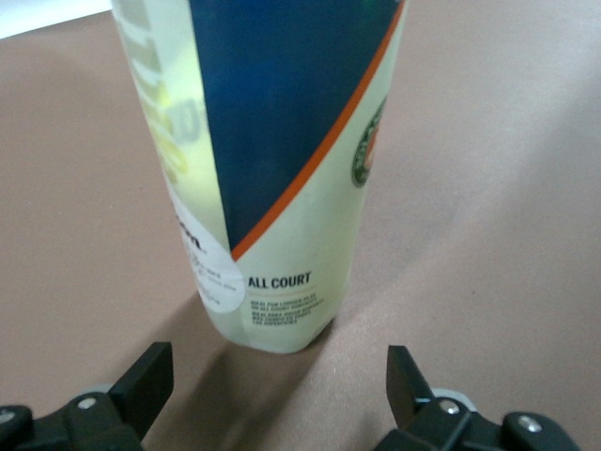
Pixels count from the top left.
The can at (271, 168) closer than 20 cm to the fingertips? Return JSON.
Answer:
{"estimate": true}
